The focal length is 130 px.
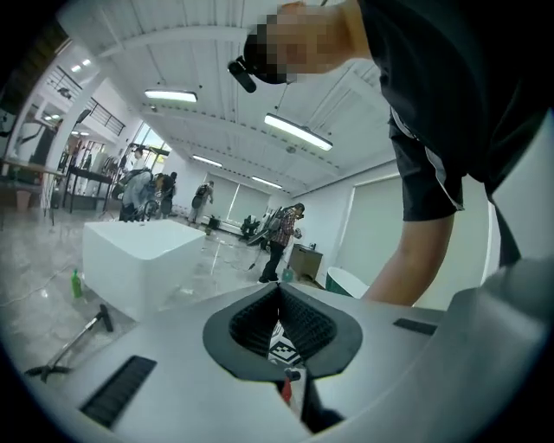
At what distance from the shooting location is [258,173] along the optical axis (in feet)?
14.921

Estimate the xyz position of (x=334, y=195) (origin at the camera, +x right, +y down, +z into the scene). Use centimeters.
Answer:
(157.4, -64.8, 336.3)

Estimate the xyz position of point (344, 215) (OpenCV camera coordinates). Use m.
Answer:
(1.590, -0.089, 2.848)

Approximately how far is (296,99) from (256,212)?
400.4cm

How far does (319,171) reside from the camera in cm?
356.0

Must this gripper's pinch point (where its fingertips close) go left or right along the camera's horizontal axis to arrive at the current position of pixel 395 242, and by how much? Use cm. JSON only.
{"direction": "right", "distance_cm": 187.2}

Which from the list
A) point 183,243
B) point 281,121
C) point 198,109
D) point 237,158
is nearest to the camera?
point 183,243

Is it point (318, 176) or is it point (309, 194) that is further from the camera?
point (309, 194)

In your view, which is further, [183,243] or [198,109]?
[198,109]

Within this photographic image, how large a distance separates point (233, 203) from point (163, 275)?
13.815 feet

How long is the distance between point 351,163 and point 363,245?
5.999 feet

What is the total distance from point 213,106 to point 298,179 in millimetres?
3460

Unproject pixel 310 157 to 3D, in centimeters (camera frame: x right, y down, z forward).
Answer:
(78.4, -146.6, 283.4)

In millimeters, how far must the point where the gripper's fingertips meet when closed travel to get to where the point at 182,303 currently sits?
1533

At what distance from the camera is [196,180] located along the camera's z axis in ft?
15.018

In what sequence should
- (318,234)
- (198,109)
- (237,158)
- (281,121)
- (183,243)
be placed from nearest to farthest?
(183,243), (281,121), (198,109), (318,234), (237,158)

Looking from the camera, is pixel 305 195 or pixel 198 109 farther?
pixel 305 195

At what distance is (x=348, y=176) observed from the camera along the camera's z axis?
3.023m

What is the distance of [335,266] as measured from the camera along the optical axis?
2707 mm

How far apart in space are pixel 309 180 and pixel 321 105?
312.9cm

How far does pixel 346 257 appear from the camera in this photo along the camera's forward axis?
2.516 metres

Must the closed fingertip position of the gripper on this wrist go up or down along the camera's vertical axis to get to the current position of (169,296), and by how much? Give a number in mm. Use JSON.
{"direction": "down", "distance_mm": 729}

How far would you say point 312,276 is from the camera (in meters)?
3.025

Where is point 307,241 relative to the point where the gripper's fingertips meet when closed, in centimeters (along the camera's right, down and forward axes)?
(94.3, 62.8, 381.1)

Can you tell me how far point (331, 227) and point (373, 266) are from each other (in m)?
1.417

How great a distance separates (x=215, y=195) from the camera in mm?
4696

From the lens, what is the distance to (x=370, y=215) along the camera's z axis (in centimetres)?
226.2
